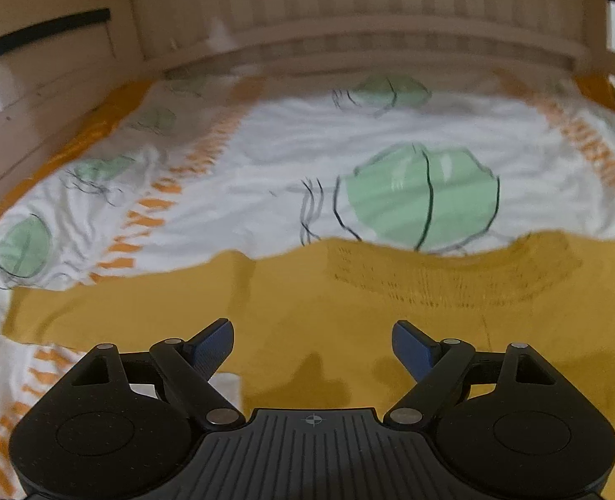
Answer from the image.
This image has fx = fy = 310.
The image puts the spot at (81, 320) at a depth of 283 mm.
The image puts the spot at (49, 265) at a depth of 357 mm.
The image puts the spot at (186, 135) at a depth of 662 mm.
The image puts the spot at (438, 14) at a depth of 753 mm.
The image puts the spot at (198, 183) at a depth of 464 mm.
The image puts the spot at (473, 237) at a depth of 304 mm.
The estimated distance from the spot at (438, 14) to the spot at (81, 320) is 1213 mm.
